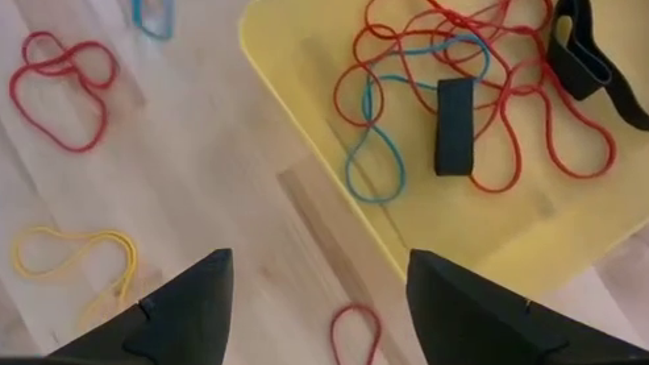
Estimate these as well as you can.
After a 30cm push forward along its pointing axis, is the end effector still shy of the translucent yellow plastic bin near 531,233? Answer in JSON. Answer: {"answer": false}
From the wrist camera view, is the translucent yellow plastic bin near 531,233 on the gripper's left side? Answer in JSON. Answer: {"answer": false}
